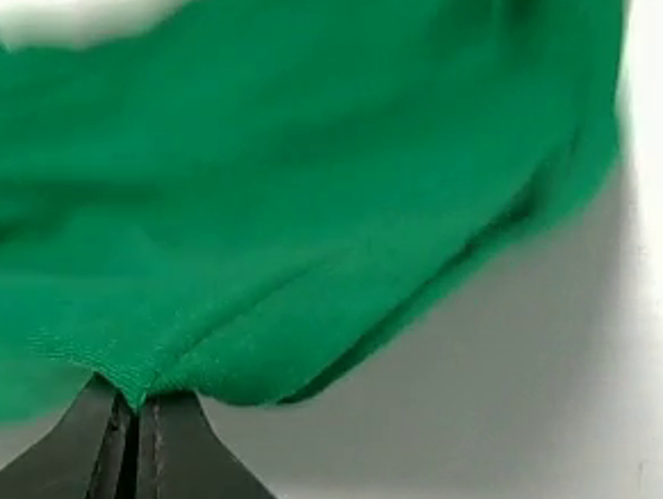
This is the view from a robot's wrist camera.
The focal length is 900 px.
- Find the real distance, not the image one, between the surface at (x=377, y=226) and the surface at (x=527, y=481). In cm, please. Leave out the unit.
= 11.0
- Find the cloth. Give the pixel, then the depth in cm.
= (x=135, y=242), 33.0 cm
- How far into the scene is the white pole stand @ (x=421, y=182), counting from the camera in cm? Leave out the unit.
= not in the image
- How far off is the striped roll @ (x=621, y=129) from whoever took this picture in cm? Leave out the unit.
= not found
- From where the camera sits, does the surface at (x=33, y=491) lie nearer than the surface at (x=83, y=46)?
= yes
